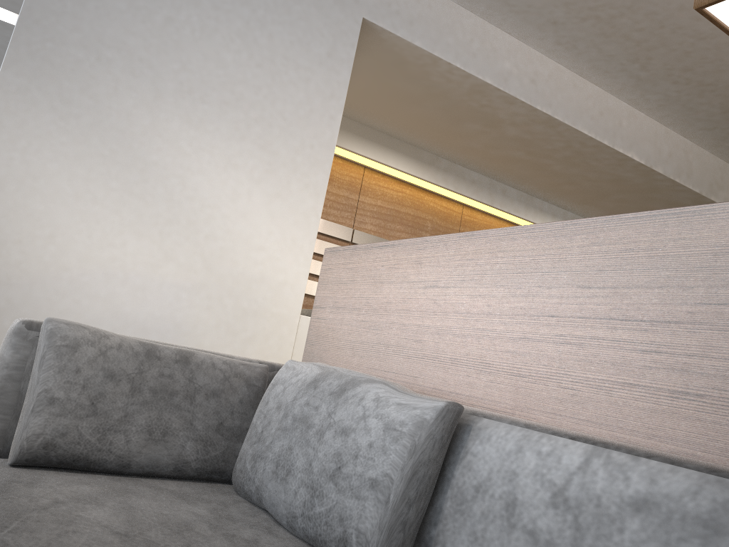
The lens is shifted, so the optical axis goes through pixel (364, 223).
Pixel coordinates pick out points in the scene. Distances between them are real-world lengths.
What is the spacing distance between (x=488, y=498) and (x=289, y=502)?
39 centimetres

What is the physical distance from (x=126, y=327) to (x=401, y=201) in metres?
2.57

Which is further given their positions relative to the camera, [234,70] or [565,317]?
[234,70]

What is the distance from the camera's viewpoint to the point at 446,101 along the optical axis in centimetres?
355

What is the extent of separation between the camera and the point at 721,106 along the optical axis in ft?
12.0

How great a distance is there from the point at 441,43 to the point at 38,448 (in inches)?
97.9

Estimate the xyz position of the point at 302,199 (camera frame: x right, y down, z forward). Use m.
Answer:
(-0.26, -0.10, 2.61)

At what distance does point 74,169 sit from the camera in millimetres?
2156

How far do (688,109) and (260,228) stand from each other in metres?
2.77

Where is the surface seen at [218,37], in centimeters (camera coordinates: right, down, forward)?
(-58, -73, 248)

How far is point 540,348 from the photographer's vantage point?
3.89 ft

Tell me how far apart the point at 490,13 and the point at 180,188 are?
1.83 metres

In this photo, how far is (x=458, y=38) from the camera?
10.3 feet

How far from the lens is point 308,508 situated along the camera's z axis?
1.10m

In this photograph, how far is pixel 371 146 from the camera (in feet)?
13.6

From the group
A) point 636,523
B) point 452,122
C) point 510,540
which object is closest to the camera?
point 636,523

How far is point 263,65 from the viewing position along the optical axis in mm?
2568

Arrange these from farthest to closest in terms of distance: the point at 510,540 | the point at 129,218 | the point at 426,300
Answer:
the point at 129,218, the point at 426,300, the point at 510,540

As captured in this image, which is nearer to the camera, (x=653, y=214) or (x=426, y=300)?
(x=653, y=214)

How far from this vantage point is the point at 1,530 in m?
0.90

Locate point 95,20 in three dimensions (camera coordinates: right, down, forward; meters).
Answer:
(-0.96, -0.72, 2.24)

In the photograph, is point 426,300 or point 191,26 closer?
point 426,300

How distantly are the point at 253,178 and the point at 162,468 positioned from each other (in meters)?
1.34
